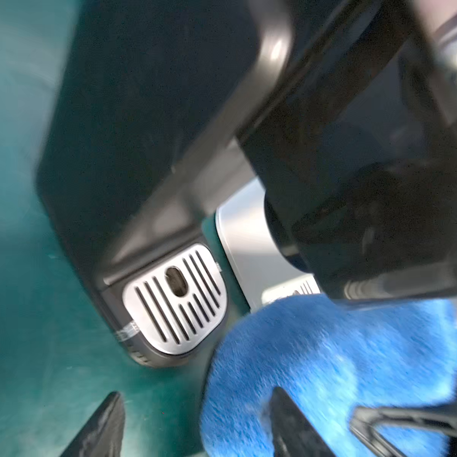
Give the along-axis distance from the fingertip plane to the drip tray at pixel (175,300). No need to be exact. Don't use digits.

Ten centimetres.

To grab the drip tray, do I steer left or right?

Left.

